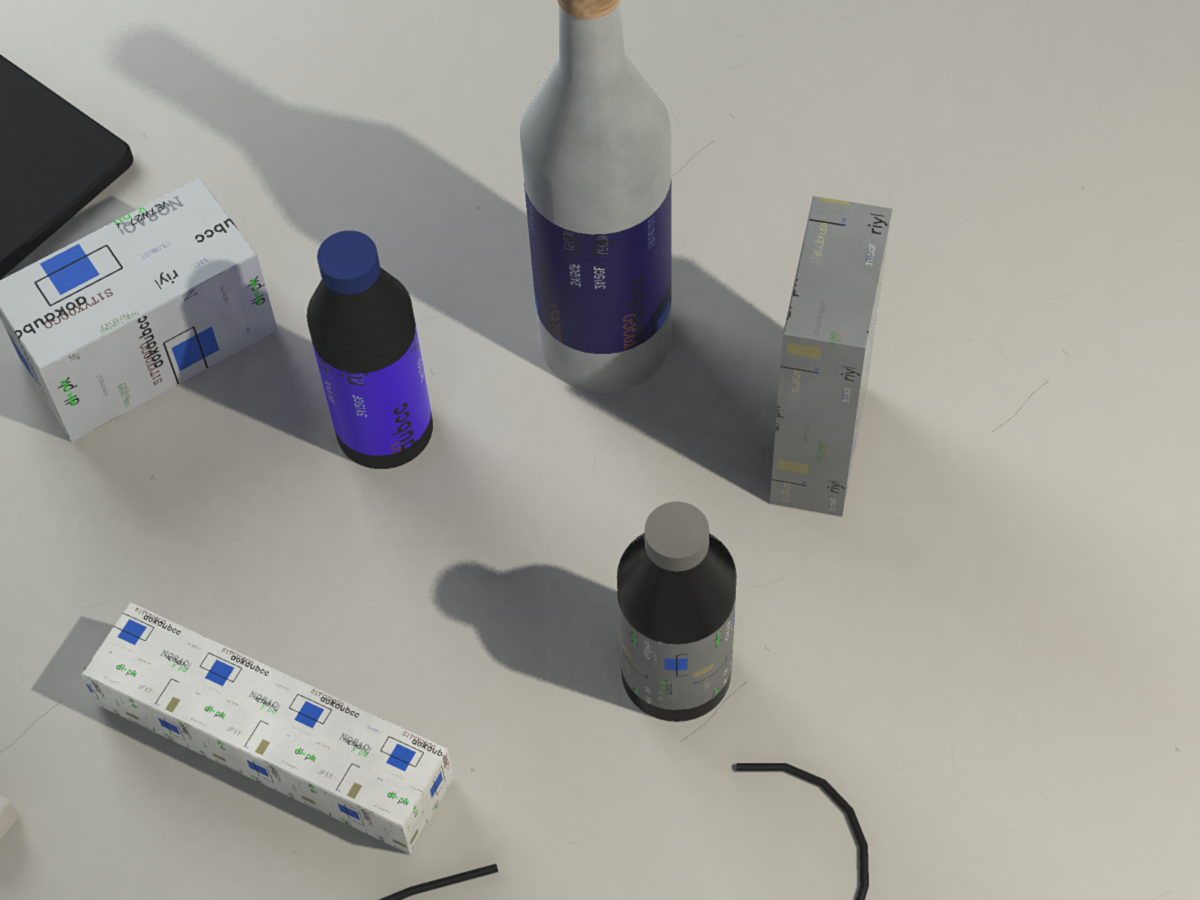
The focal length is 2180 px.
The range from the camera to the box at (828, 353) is 42 in.
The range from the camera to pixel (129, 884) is 43 in.
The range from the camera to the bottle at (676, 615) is 41 in.
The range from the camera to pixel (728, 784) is 44 in.
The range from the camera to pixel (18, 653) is 46 in.
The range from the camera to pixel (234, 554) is 47 in.
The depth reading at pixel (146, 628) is 44 in.
